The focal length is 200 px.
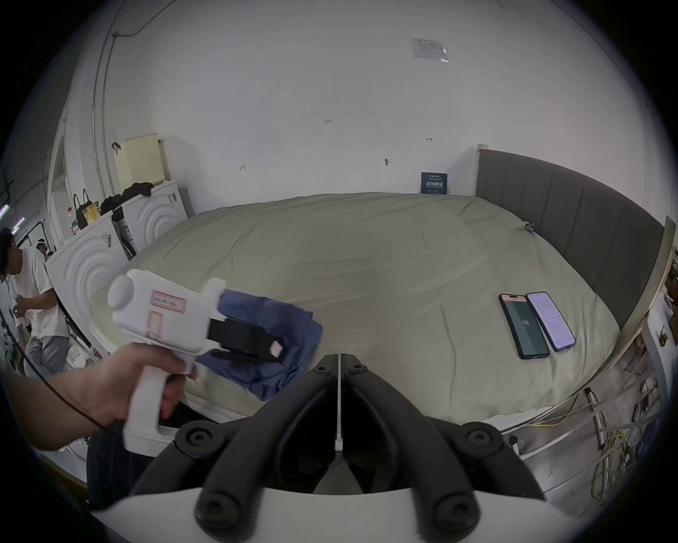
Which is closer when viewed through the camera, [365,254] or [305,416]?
[305,416]

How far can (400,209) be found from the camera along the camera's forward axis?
0.793m

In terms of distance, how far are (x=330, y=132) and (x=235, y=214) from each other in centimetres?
74.6

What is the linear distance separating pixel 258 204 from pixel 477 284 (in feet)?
3.888

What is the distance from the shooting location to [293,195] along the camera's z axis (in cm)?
127.3

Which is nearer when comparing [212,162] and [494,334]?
[494,334]

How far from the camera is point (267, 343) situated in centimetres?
24.9

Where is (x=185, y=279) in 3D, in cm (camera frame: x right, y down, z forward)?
(-48.3, 2.5, 50.8)

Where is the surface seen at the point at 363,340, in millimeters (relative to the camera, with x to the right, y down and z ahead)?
(39, 113, 314)

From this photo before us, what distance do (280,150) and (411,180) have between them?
0.861m

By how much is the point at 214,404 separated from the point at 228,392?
5.1 centimetres

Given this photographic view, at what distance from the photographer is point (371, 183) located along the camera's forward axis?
117.2cm

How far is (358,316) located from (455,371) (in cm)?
19.2

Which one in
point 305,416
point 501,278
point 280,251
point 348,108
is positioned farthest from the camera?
point 348,108

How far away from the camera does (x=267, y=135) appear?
105.0 cm

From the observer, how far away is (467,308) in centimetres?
33.8

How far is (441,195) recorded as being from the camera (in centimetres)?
99.6

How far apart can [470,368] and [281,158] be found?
138.4cm

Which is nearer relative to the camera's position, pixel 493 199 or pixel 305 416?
pixel 305 416

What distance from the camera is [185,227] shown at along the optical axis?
99.0 centimetres

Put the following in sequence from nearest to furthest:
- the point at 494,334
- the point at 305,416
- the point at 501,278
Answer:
the point at 305,416
the point at 494,334
the point at 501,278

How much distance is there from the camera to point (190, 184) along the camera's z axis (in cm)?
127.7

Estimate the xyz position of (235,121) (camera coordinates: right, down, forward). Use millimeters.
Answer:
(-707, -1023, 990)
